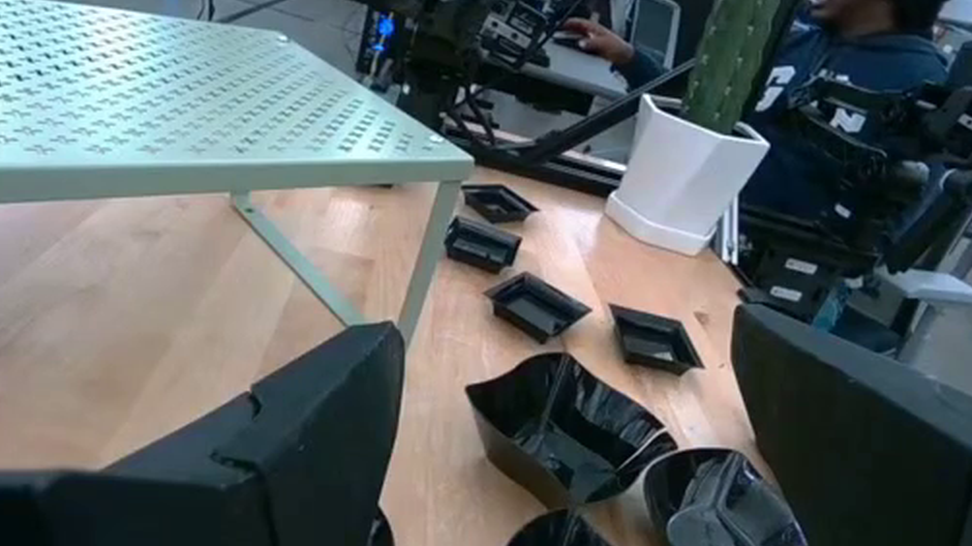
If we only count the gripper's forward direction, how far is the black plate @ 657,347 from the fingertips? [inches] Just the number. 12.3
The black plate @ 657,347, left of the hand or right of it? right
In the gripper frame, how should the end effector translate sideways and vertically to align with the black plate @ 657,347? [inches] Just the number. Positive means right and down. (4.1, 7.7)
